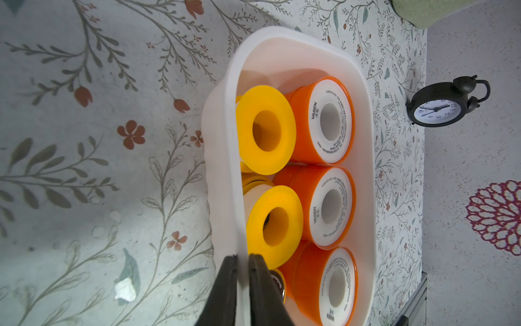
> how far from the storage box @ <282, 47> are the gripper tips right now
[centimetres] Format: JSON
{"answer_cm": 12.8}
